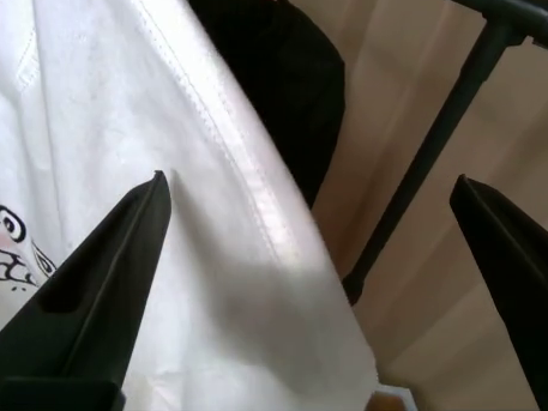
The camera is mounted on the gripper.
In camera coordinates, pixel (357,136) has a depth of 0.818 metres.
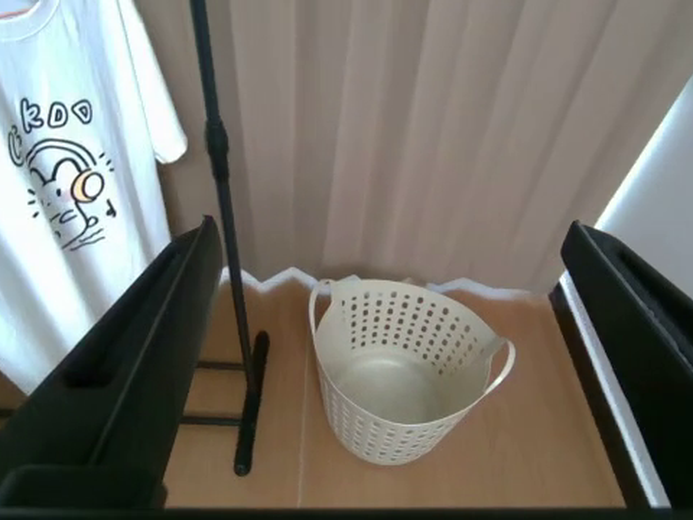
In camera coordinates, pixel (387,358) has a depth of 1.321 metres.
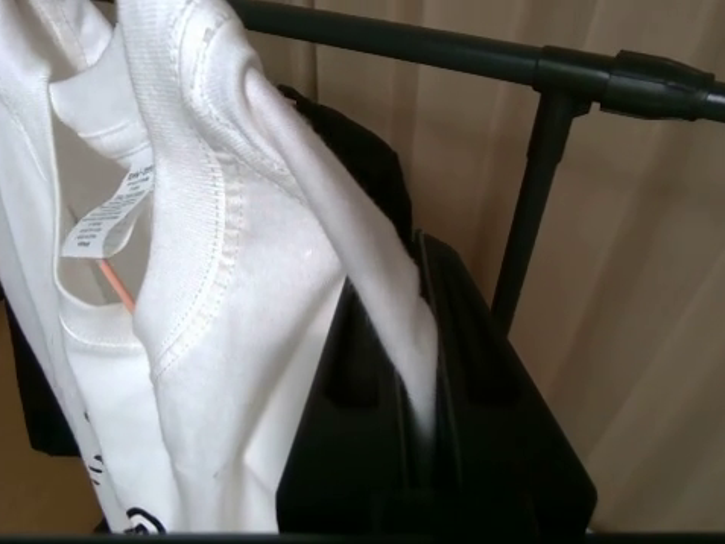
In camera coordinates, pixel (608,227) has a depth of 0.712 metres.
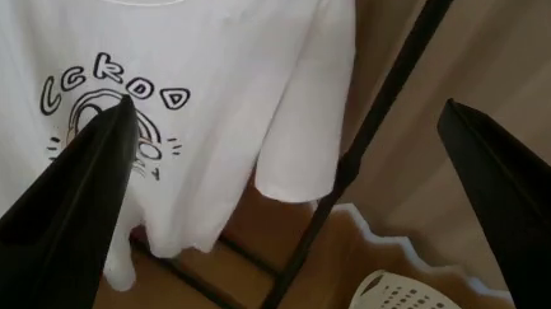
In camera coordinates, pixel (328,284) has a depth of 1.337 metres.
